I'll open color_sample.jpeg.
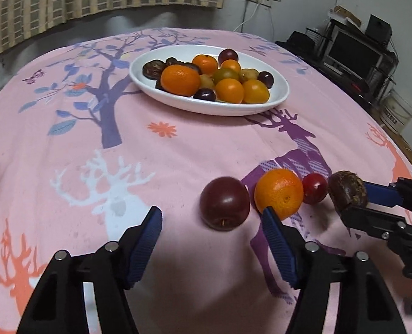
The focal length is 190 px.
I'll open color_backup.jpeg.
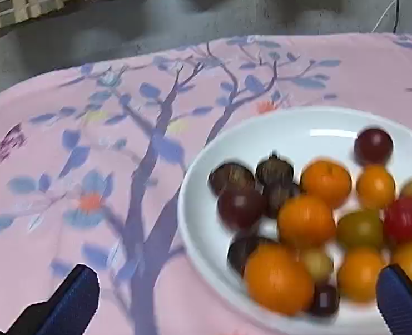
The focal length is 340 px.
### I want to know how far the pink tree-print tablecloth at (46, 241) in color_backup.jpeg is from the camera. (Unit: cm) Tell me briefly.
Its depth is about 29.0 centimeters.

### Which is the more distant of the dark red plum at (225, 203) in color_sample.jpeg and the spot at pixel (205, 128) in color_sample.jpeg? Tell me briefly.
The spot at pixel (205, 128) in color_sample.jpeg.

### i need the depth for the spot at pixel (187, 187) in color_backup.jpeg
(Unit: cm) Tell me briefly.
28.5 centimeters or so.

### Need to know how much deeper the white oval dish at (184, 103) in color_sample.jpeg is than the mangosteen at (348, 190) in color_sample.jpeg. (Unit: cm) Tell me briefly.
Just about 8.3 centimeters.

